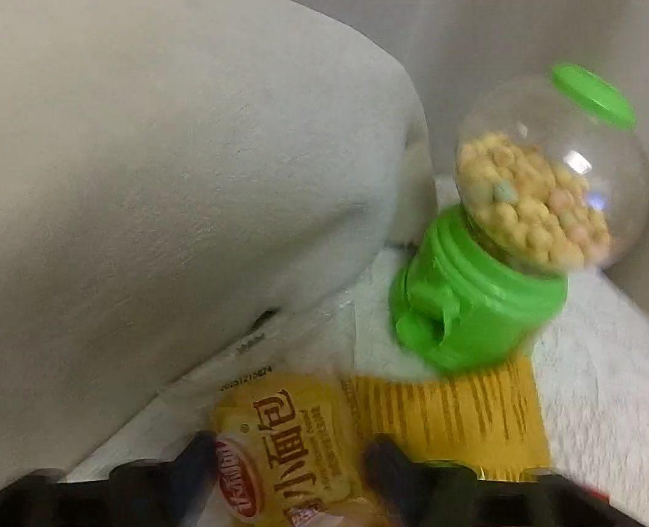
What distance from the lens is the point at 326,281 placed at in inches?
9.19

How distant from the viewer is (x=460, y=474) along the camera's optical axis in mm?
87

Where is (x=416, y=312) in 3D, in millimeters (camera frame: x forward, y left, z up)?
(220, -45, -23)

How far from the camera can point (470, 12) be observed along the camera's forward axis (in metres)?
0.28

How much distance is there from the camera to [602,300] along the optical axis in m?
0.28

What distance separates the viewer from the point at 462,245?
0.20 metres

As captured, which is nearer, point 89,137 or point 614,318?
point 89,137

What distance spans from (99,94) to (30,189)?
4.0 cm

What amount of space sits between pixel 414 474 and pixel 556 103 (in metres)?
0.14

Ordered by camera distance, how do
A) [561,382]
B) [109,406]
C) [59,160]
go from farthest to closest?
[561,382] > [109,406] > [59,160]

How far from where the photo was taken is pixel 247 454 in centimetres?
14.8

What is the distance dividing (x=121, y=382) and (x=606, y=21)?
1.118ft

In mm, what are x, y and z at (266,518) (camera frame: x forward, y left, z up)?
(138, 19, -86)

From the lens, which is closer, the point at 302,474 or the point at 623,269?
the point at 302,474

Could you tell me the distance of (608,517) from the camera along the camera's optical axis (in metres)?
0.06

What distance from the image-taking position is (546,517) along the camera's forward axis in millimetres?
65

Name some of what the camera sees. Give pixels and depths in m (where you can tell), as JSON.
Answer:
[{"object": "green gumball dispenser", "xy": [520, 225]}, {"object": "yellow bread packet", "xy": [292, 460], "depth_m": 0.147}, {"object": "yellow wafer pack", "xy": [459, 410]}, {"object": "beige blanket-covered cushion", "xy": [70, 194], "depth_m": 0.130}]
